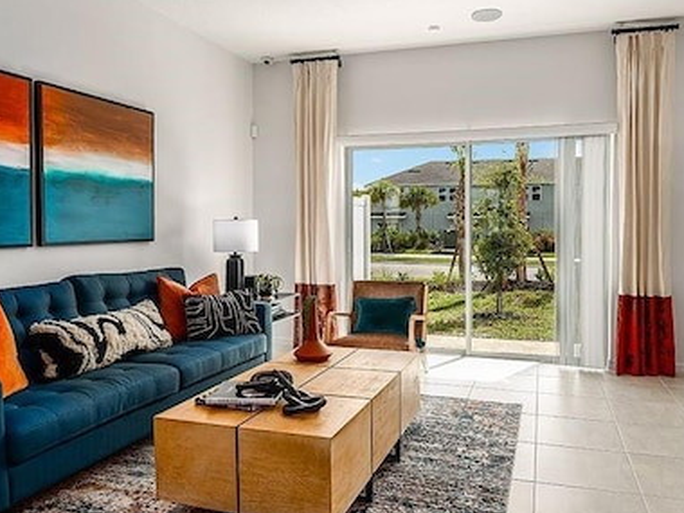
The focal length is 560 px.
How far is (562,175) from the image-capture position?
486cm

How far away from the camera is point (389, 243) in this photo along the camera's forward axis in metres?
5.69

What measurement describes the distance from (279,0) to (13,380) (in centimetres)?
309

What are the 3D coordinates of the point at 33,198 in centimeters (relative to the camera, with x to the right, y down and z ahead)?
(-184, -35, 354)

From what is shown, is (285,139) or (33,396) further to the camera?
(285,139)

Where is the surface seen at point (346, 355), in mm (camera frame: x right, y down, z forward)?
(36, 608, 3449)

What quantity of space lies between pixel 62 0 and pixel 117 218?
1.44 m

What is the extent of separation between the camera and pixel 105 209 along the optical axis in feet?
13.4

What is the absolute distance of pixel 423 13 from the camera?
14.5 feet

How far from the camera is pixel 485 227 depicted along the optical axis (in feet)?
17.4

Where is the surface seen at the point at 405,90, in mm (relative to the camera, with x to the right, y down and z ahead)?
(626, -1592, 5369)

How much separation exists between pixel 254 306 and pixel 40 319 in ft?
4.86

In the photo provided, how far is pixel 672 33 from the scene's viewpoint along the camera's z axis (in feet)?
14.5

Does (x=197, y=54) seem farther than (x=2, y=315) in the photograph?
Yes

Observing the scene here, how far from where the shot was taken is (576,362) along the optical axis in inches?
192

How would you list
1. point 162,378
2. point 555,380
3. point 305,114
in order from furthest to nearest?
point 305,114
point 555,380
point 162,378

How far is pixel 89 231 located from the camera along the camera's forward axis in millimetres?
3949

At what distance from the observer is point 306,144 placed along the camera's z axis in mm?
5638

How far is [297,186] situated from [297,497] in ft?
12.8

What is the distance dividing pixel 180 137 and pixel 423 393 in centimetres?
295

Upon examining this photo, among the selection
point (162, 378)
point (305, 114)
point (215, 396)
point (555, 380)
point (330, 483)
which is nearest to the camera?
point (330, 483)

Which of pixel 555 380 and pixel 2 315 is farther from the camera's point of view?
pixel 555 380

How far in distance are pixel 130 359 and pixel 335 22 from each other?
121 inches
